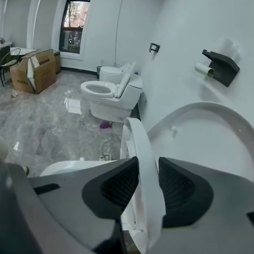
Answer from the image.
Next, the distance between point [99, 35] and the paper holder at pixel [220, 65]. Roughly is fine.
~2.59 m

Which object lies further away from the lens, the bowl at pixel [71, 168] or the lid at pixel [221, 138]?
The bowl is further.

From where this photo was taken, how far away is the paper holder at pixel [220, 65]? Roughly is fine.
About 0.24 m from the camera.

